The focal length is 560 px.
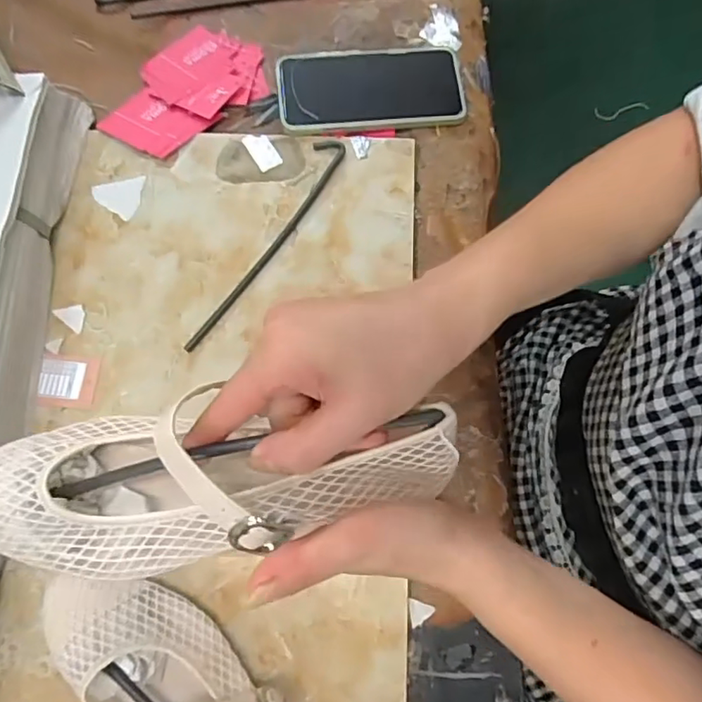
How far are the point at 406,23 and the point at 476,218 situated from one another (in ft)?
0.70

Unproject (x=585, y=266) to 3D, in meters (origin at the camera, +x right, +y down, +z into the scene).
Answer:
(0.130, -0.047, 0.305)

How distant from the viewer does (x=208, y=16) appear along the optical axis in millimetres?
545

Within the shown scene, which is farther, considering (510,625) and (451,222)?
(451,222)

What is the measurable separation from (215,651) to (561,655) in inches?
8.43

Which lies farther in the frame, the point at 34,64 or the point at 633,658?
the point at 34,64

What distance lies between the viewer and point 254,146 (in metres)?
0.49

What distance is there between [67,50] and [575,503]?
618 millimetres

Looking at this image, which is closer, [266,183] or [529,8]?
[266,183]

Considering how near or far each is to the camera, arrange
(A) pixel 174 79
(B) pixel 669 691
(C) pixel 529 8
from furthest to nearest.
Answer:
(C) pixel 529 8 → (A) pixel 174 79 → (B) pixel 669 691

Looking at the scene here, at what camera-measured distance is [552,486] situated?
16.20 inches

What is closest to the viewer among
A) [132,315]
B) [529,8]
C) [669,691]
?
[669,691]

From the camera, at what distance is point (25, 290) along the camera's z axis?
43.8 cm

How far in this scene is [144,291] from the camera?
0.46 m

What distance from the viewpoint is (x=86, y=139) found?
50.6 cm

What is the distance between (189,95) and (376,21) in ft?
0.63

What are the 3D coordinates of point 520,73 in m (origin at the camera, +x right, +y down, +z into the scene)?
(0.489, -0.800, 1.576)

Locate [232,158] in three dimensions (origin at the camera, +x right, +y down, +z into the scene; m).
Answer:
(-0.102, -0.168, 0.489)

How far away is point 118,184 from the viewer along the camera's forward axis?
48.3cm

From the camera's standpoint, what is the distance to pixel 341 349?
0.25m

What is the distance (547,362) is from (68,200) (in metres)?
0.42

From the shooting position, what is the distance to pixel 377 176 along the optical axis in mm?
478

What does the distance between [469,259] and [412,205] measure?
20.6cm
